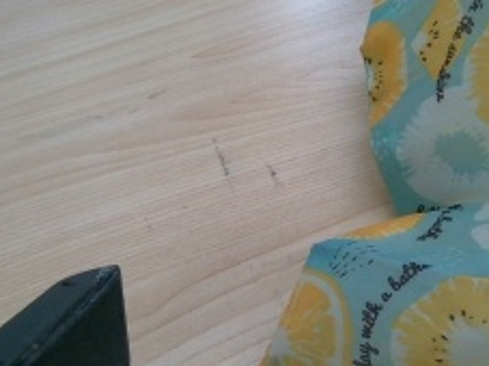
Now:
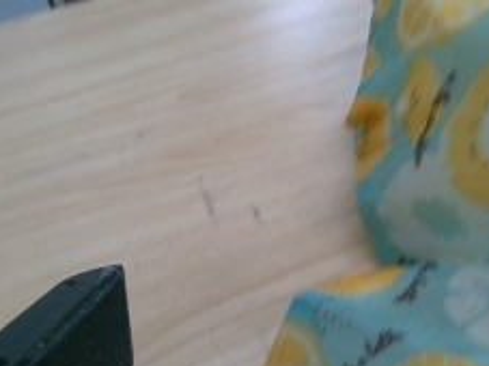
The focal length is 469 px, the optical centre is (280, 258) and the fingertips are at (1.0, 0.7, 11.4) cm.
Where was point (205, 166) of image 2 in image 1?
[221, 127]
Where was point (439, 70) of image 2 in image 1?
[461, 2]
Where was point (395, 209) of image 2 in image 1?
[415, 151]
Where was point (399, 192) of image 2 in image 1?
[420, 132]
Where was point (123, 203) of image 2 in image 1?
[136, 164]
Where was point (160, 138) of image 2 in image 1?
[173, 99]
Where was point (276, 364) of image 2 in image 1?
[295, 312]
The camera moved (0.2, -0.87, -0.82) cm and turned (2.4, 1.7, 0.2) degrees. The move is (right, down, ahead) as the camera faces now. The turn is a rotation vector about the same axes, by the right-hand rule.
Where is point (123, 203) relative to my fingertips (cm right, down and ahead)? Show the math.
Match in image 1: (136, 164)
Lens distortion: small
Corrected for the turn = (136, 164) rotated by (-2.4, -1.7, -0.2) degrees = (121, 184)
Disparity in y = 184 - 203 = -19 px
Pixels from centre = 184 - 258 = -74 px
Depth = (focal length · move down - pixels from centre · move ahead) / disparity = (469 · (-0.87) - (-74) · (-0.82)) / (-19) = (-408.03 - 60.68) / (-19) = -468.71 / (-19) = 24.7 cm
Right of the camera = (x - centre x) · depth / focal length = (123 - 280) · 24.7 / 469 = -8.3 cm
Down from the camera = (y - centre y) · depth / focal length = (203 - 258) · 24.7 / 469 = -2.9 cm
Offset = (right, down, depth) - fingertips = (-8.3, -2.9, 24.7) - (1.0, 0.7, 11.4) = (-9.3, -3.6, 13.3) cm
Would closing now pinch that exact spot? no
